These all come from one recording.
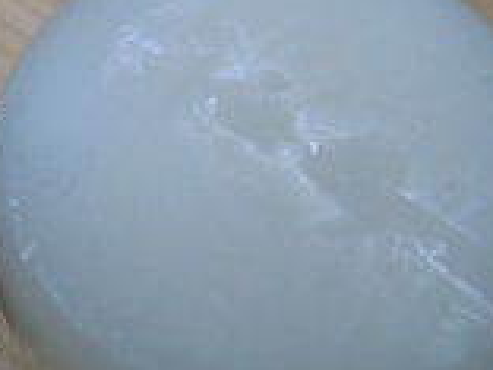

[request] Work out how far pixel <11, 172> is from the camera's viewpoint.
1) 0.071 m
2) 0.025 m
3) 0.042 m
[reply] 1
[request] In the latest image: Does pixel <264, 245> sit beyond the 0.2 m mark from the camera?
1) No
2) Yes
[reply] 1
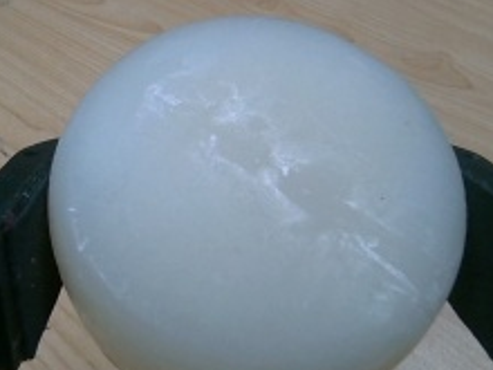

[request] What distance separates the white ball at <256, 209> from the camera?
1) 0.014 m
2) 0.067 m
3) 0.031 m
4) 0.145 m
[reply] 2
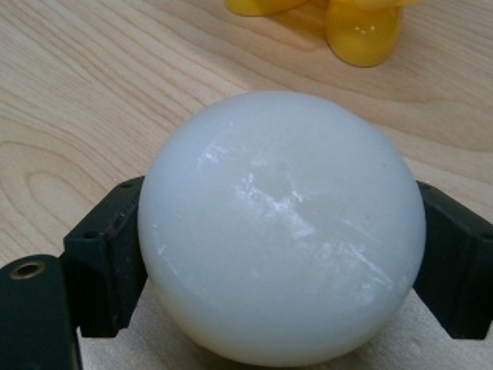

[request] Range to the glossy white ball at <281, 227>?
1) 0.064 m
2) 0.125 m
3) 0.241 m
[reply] 1
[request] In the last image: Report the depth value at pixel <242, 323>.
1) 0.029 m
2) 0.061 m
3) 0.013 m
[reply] 2
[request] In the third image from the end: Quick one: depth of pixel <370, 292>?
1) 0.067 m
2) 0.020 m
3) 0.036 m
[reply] 1
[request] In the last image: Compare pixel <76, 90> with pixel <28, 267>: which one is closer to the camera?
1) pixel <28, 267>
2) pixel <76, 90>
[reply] 1
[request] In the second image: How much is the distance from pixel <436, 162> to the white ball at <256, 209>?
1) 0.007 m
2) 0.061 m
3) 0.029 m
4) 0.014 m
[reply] 3
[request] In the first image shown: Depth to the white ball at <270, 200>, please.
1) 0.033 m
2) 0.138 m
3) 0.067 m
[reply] 3
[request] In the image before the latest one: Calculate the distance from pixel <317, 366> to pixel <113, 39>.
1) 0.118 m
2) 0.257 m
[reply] 2
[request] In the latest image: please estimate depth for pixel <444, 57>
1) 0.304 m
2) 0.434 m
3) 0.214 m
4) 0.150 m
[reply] 4
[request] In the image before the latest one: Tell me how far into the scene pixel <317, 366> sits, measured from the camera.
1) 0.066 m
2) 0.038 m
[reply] 1
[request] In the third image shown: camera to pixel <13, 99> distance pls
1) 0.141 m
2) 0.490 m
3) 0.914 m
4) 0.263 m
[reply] 1
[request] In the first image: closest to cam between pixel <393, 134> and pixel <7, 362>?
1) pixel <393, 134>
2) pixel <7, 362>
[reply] 1
